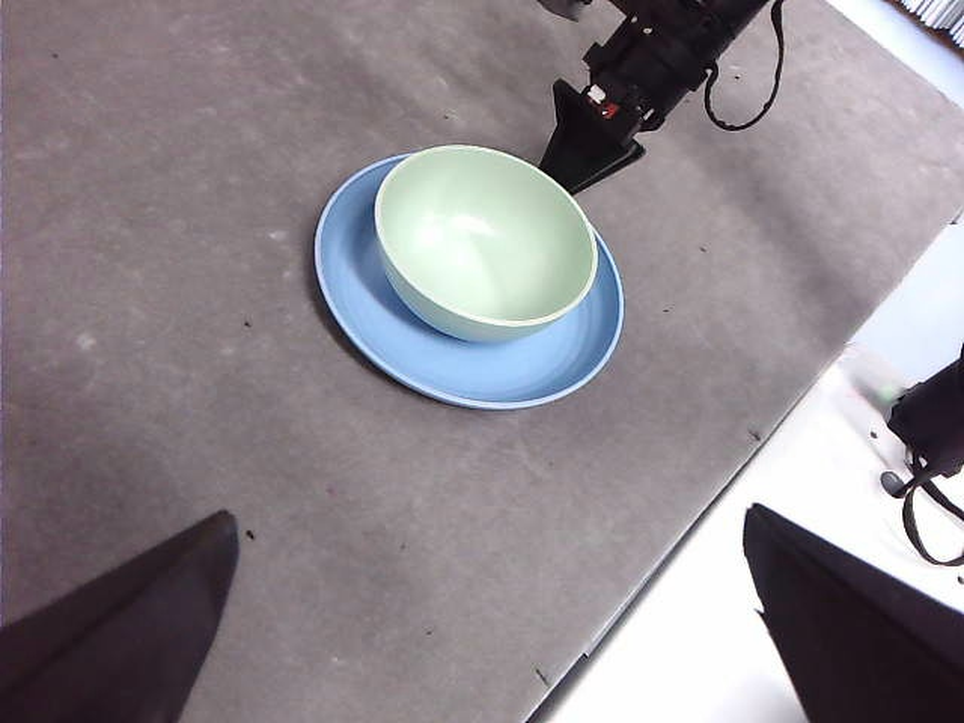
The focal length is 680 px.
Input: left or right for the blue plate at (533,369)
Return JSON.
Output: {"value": "right"}
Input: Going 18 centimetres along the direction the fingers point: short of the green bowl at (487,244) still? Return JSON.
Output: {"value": true}
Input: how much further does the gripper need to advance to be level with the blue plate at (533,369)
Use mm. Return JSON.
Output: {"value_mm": 292}
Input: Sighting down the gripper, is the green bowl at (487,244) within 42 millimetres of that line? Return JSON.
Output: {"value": true}
